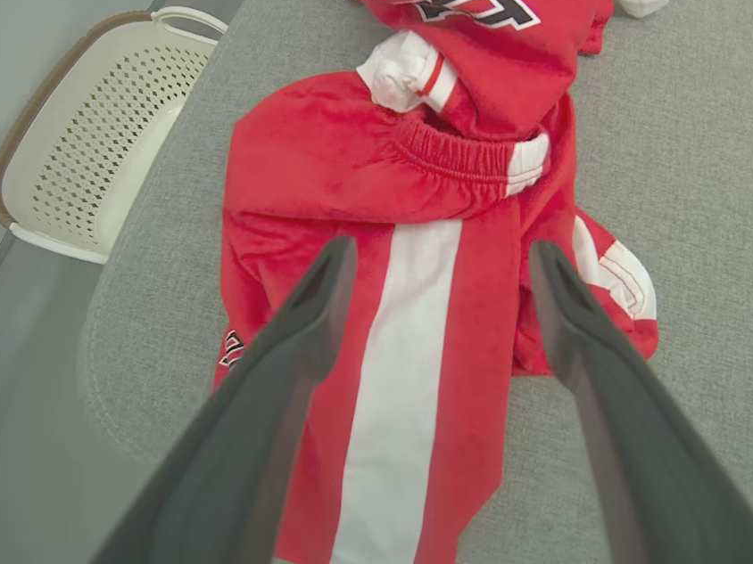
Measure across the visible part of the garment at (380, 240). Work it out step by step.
Real span ≈ 20.4 cm
Edges: (222, 235), (626, 248)
Span in pixels = √((626 − 222)² + (248 − 235)²) = 404 px
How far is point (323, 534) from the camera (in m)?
0.179
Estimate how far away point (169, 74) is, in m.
0.562
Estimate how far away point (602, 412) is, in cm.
6.7
